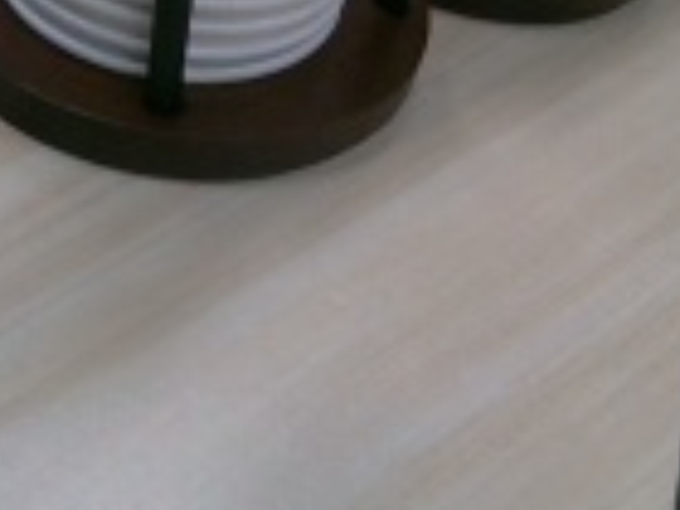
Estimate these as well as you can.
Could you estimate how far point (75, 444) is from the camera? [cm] roughly 15.5 cm
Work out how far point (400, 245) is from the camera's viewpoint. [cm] roughly 20.3 cm
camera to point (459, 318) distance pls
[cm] roughly 19.4 cm
